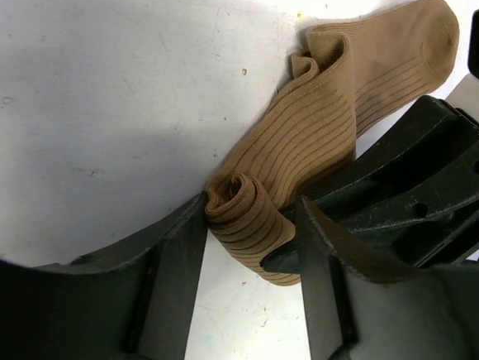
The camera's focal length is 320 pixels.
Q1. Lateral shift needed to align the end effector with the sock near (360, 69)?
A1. Right 6.6 centimetres.

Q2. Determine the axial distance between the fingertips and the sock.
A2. 9.3 centimetres.

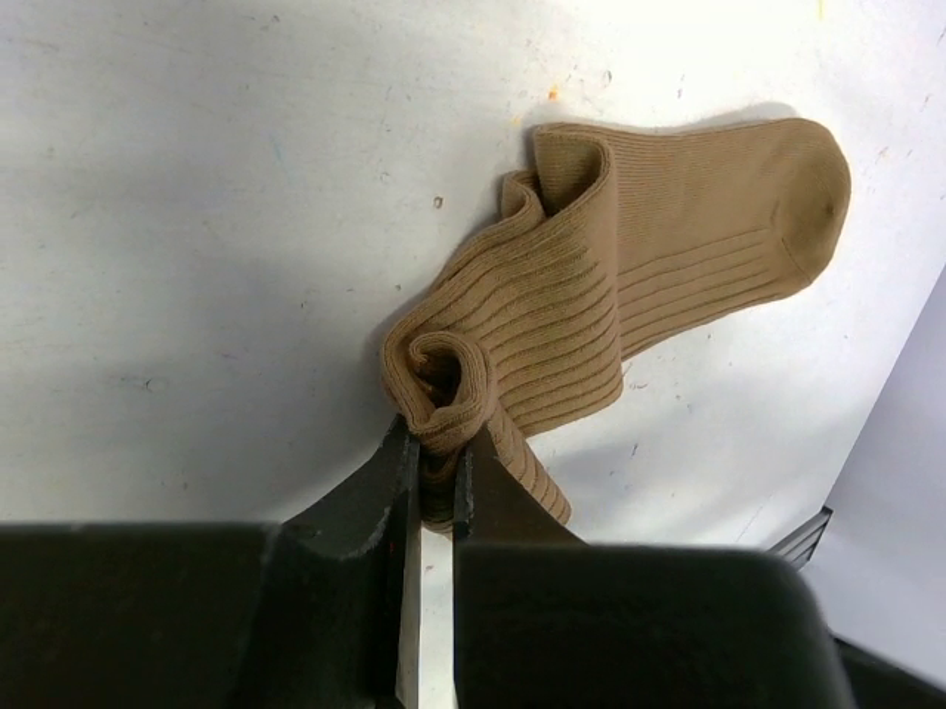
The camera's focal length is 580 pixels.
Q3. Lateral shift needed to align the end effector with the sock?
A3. Right 5.8 centimetres.

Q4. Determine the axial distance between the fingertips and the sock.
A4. 7.0 centimetres.

